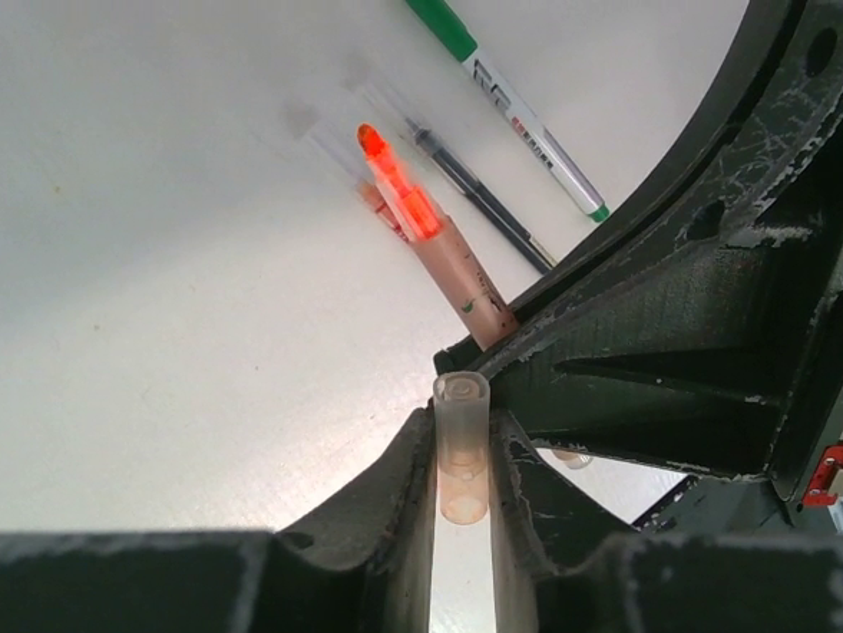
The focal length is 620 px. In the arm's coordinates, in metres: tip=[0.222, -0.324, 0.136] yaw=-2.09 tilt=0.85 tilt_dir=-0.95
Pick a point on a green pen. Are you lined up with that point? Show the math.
Green pen: pixel (531, 135)
Going straight down, the gripper lands at: (336, 353)
Gap right in the picture ≈ 0.090 m
Gap up in the picture ≈ 0.096 m
Picture right, in the arm's axes = (cos(yaw), sin(yaw)) = (cos(-2.09), sin(-2.09)) = (-0.496, -0.868)
Picture up, in the arm's axes = (-sin(yaw), cos(yaw)) = (0.868, -0.496)
Move = gap right × picture right + gap up × picture up = 0.090 × (-0.496, -0.868) + 0.096 × (0.868, -0.496) = (0.039, -0.126) m
Target = tip + move = (0.222, -0.324) + (0.039, -0.126) = (0.261, -0.450) m
Length of the move = √(0.039² + (-0.126)²) = 0.132 m
Lined up (within 0.02 m)? 0.132 ≥ 0.02, so no
